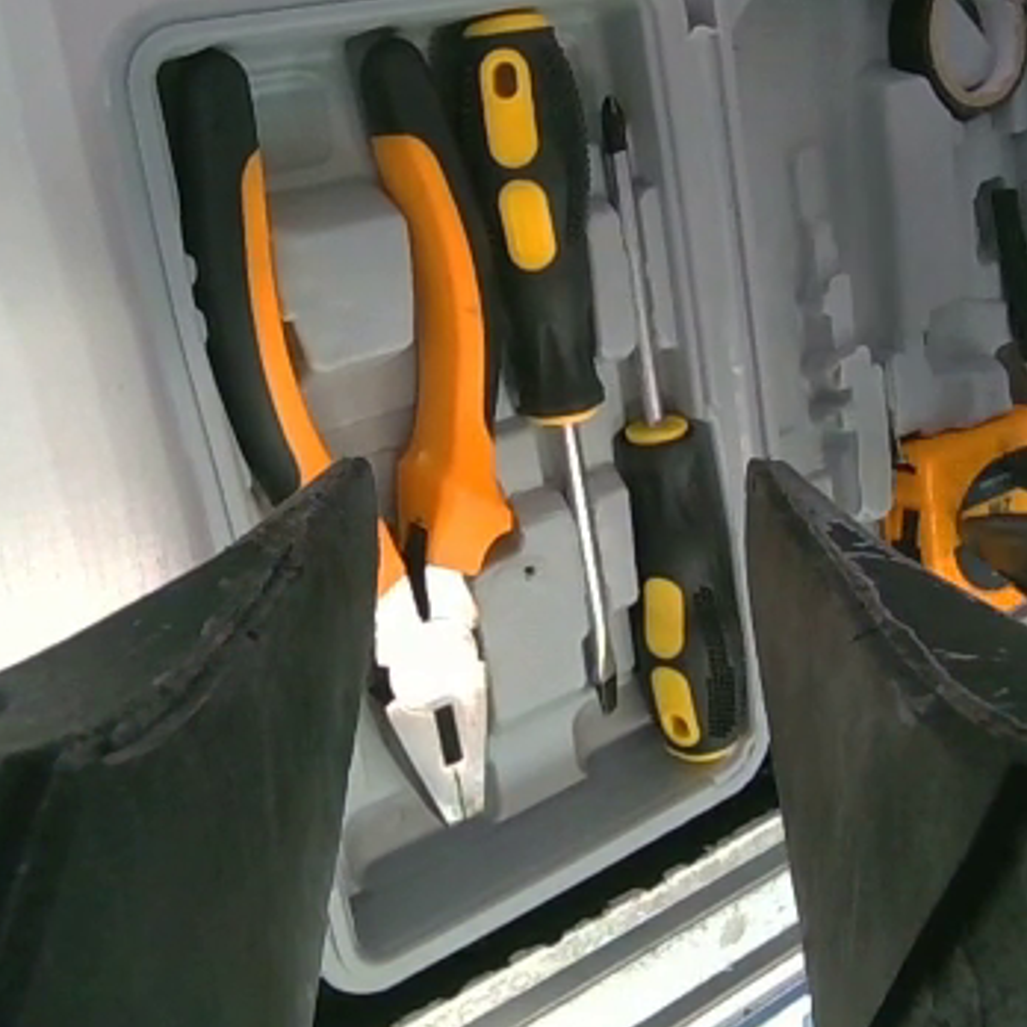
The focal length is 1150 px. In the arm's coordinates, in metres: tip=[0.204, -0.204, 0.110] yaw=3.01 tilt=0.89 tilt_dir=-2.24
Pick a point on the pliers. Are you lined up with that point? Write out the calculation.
Pliers: pixel (453, 506)
Going straight down, the gripper lands at: (324, 390)
Error right in the picture ≈ 0.021 m
Error up in the picture ≈ -0.023 m
Picture right, in the arm's axes = (cos(yaw), sin(yaw)) = (cos(3.01), sin(3.01)) = (-0.991, 0.131)
Picture up, in the arm's axes = (-sin(yaw), cos(yaw)) = (-0.131, -0.991)
Move = error right × picture right + error up × picture up = 0.021 × (-0.991, 0.131) + (-0.023) × (-0.131, -0.991) = (-0.018, 0.026) m
New position = tip + move = (0.204, -0.204) + (-0.018, 0.026) = (0.186, -0.178) m
Distance to move = √((-0.018)² + 0.026²) = 0.032 m
Lined up (within 0.02 m)? 0.032 ≥ 0.02, so no
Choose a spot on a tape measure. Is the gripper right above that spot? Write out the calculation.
Tape measure: pixel (957, 22)
Going straight down, the gripper lands at: (324, 390)
Error right in the picture ≈ 0.174 m
Error up in the picture ≈ 0.080 m
Picture right, in the arm's axes = (cos(yaw), sin(yaw)) = (cos(3.01), sin(3.01)) = (-0.991, 0.131)
Picture up, in the arm's axes = (-sin(yaw), cos(yaw)) = (-0.131, -0.991)
Move = error right × picture right + error up × picture up = 0.174 × (-0.991, 0.131) + 0.080 × (-0.131, -0.991) = (-0.183, -0.056) m
New position = tip + move = (0.204, -0.204) + (-0.183, -0.056) = (0.021, -0.260) m
Distance to move = √((-0.183)² + (-0.056)²) = 0.191 m
Lined up (within 0.02 m)? 0.191 ≥ 0.02, so no
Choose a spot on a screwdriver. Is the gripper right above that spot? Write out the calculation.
Screwdriver: pixel (689, 627)
Going straight down, the gripper lands at: (324, 390)
Error right in the picture ≈ 0.080 m
Error up in the picture ≈ -0.062 m
Picture right, in the arm's axes = (cos(yaw), sin(yaw)) = (cos(3.01), sin(3.01)) = (-0.991, 0.131)
Picture up, in the arm's axes = (-sin(yaw), cos(yaw)) = (-0.131, -0.991)
Move = error right × picture right + error up × picture up = 0.080 × (-0.991, 0.131) + (-0.062) × (-0.131, -0.991) = (-0.071, 0.072) m
New position = tip + move = (0.204, -0.204) + (-0.071, 0.072) = (0.133, -0.132) m
Distance to move = √((-0.071)² + 0.072²) = 0.101 m
Lined up (within 0.02 m)? 0.101 ≥ 0.02, so no
